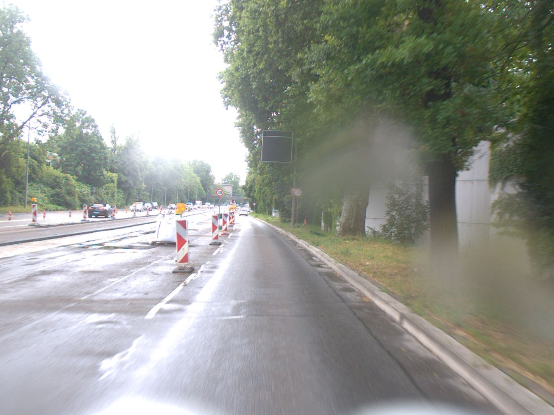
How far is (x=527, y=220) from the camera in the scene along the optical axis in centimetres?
1446

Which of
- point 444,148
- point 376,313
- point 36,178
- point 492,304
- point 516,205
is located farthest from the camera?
point 36,178

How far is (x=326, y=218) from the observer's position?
44.4 meters

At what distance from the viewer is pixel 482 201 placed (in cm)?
2168

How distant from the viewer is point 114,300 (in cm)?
1005

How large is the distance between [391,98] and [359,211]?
1474 centimetres

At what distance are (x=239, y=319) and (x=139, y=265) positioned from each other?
814 centimetres

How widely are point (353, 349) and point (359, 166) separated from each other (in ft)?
68.2

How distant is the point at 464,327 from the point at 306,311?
8.34 ft

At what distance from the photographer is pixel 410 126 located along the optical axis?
1214cm

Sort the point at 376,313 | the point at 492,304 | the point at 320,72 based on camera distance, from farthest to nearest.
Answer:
the point at 320,72 → the point at 376,313 → the point at 492,304

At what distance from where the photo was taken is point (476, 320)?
7.49 metres

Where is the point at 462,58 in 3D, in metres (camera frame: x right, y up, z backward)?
(3.99, 3.05, -12.94)

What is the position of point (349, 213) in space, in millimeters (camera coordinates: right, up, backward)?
(3267, -232, -26911)

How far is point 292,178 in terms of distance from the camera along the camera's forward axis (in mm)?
47510

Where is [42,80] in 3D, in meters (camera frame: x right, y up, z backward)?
(-21.61, 11.13, -56.00)

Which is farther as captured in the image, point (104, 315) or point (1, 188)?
point (1, 188)

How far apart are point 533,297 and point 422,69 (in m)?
4.83

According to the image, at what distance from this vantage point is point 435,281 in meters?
11.0

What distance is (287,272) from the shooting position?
1465 centimetres

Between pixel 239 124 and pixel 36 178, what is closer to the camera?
pixel 239 124

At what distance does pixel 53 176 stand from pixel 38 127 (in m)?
21.8

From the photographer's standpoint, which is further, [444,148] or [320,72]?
[320,72]
